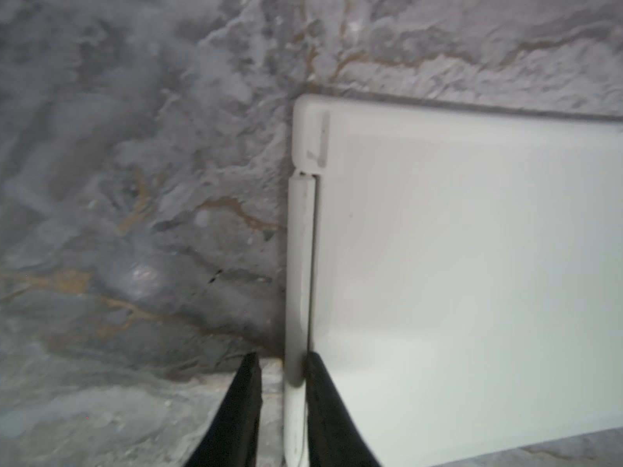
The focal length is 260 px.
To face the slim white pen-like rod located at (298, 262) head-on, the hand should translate one centimetre right and four centimetres up.
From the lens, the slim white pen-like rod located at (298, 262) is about nine centimetres away.
